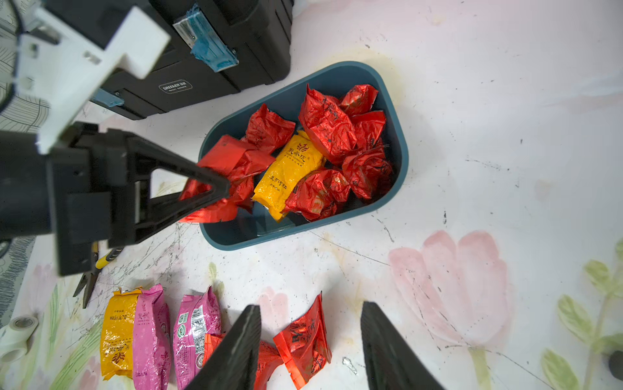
The approach-axis offset between the TCP and the red tea bag located at 301,340 is 8.1 centimeters.
Laterally, the pink tea bag located at 150,344 lies away from the gripper tips by 20.6 centimeters to the left.
Looking through the camera, the pink tea bag located at 150,344 is about 28.1 centimeters away.
Lining up the fingers on the red tea bag located at 301,340 means moving them 0.8 centimeters to the left and 15.3 centimeters down.
To point straight at the pink tea bag located at 150,344, the robot's hand shifts in its camera picture down.
